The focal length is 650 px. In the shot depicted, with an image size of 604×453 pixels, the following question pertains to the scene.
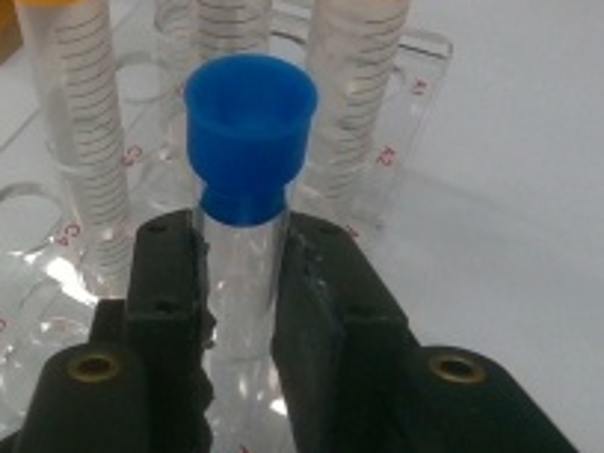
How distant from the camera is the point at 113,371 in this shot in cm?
6.7

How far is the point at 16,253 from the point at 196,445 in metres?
0.061

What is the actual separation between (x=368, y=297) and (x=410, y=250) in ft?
0.455

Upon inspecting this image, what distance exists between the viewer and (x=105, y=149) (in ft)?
0.407

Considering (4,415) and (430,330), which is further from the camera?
(430,330)

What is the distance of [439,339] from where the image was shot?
7.83 inches

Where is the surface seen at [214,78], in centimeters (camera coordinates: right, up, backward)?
(-0.9, 1.5, -6.6)

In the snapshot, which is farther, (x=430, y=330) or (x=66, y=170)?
(x=430, y=330)

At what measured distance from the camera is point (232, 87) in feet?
0.217

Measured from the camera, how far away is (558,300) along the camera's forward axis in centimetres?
21.2

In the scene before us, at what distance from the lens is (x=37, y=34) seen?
0.344 ft

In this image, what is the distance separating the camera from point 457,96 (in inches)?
10.43

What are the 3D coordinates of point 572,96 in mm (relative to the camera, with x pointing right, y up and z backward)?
(101, 50, -272)

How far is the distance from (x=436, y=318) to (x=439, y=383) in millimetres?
133

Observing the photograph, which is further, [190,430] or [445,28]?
[445,28]

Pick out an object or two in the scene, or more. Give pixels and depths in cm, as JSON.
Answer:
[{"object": "blue-capped tube", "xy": [253, 131], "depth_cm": 6.2}]

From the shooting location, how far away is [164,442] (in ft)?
0.257

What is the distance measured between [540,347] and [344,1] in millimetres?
132
